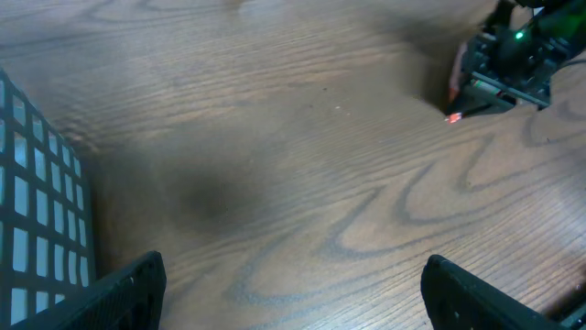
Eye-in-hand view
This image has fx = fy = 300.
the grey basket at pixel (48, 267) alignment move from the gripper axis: left: 16.7cm; down: 7.8cm
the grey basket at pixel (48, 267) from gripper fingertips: 20.0cm
